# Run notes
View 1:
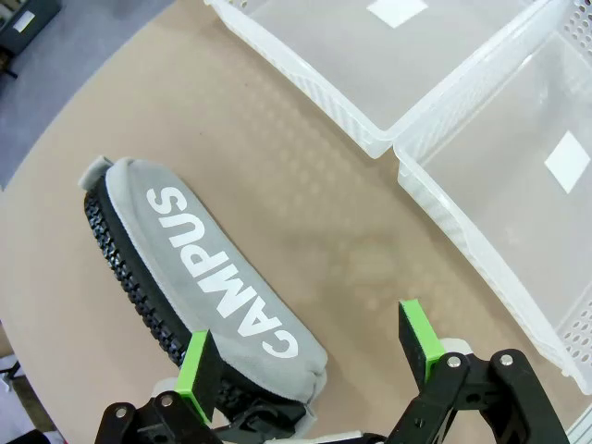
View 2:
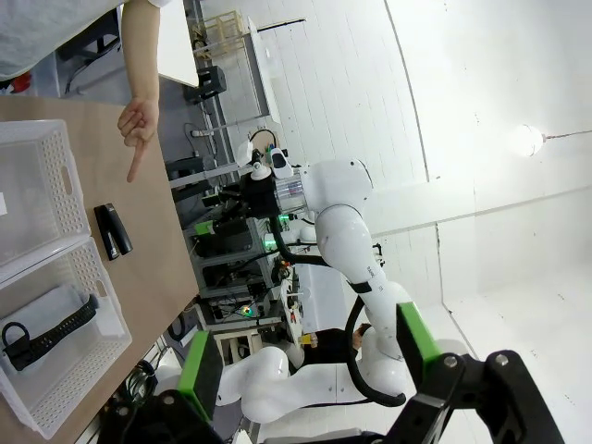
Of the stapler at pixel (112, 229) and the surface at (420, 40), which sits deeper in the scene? The surface at (420, 40) is farther.
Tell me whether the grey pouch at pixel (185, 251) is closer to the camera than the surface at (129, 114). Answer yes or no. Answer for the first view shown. yes
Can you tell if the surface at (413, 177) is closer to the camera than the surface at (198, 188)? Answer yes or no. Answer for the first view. yes
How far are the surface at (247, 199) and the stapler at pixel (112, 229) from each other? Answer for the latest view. Somewhere around 11.9 inches.
